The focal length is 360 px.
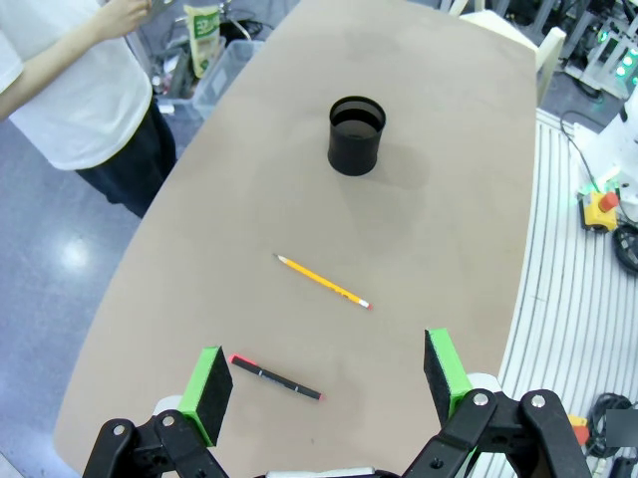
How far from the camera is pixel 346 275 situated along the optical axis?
51.8 cm

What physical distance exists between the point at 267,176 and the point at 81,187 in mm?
1630

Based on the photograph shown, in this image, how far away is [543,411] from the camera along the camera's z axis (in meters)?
0.08

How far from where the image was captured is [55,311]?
1421 millimetres

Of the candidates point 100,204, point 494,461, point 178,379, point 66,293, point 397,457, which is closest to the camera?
point 397,457

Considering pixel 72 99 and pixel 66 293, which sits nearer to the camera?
pixel 72 99

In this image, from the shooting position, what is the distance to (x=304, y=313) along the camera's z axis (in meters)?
0.50

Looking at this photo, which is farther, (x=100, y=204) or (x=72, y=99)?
(x=100, y=204)

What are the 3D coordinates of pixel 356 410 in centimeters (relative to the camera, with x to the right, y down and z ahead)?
(4.8, 22.2, 45.0)

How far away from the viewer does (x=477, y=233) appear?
1.772ft

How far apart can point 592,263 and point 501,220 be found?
1.136 ft

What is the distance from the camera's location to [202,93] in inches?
64.02

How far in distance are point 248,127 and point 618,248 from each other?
0.86 metres

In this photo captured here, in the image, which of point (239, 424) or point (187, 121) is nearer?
point (239, 424)

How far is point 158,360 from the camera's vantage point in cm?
47.1

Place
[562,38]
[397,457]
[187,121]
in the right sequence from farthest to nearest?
[187,121] > [562,38] > [397,457]

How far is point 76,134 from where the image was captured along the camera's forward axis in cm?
61.0

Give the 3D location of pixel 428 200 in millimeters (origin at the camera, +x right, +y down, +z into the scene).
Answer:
(173, -72, 560)

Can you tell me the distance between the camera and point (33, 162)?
1721 millimetres

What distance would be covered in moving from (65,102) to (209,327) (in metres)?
0.52

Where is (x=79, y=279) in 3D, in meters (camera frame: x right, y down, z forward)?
(-1.166, 0.164, 1.478)

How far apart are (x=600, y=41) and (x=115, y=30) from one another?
2817 mm

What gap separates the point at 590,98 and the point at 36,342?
3.76 meters
